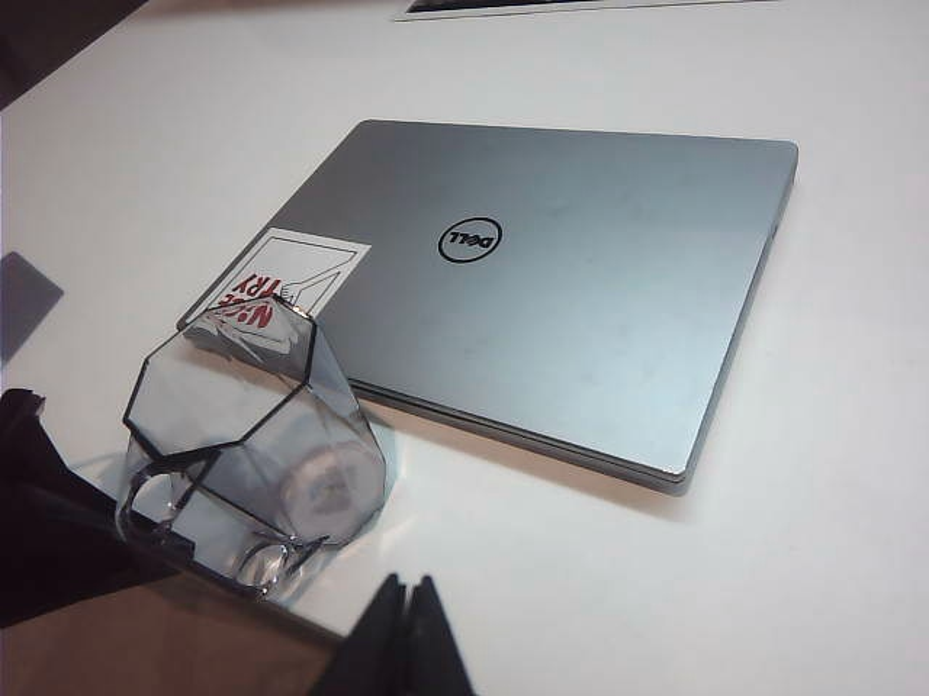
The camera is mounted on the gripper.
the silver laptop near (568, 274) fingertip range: 281 mm
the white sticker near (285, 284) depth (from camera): 421 mm
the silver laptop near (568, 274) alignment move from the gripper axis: 55 mm right, then 73 mm down
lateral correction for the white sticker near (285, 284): left
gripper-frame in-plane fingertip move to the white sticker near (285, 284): 117 mm left, then 105 mm down
